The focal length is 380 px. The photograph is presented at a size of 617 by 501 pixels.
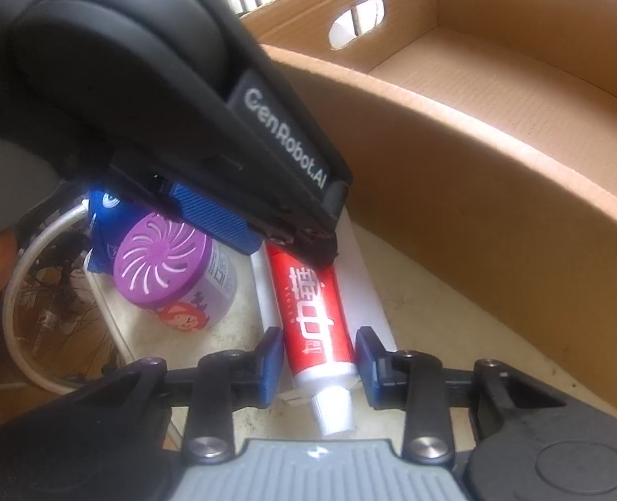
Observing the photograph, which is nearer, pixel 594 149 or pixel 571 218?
pixel 571 218

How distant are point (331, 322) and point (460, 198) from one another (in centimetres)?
6.6

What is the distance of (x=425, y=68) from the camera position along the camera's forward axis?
317 millimetres

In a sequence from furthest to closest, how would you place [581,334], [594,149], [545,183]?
[594,149], [581,334], [545,183]

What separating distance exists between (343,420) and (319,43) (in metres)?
0.26

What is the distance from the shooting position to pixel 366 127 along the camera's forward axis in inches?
5.67

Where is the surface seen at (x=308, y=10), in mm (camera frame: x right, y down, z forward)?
(-2, -177, 241)

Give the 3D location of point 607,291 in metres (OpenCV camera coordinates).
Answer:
(0.101, 0.013, 0.099)

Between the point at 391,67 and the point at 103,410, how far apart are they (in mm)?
353

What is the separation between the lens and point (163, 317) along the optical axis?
0.20 metres

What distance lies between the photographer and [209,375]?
8.6 cm

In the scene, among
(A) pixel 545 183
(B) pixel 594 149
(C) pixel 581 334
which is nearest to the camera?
(A) pixel 545 183

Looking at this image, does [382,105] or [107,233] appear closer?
[382,105]

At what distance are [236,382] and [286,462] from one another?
37 mm

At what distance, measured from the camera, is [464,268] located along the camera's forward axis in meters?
0.17

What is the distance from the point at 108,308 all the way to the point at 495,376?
0.27 m

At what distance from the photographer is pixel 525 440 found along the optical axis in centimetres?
5.4

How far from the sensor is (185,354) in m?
0.22

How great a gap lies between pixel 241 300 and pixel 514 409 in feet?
0.61

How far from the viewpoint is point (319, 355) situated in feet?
0.41

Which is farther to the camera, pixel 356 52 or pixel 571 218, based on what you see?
pixel 356 52

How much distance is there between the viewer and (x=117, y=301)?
10.11 inches

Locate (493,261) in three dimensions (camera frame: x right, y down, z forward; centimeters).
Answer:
(7.8, 0.4, 14.7)
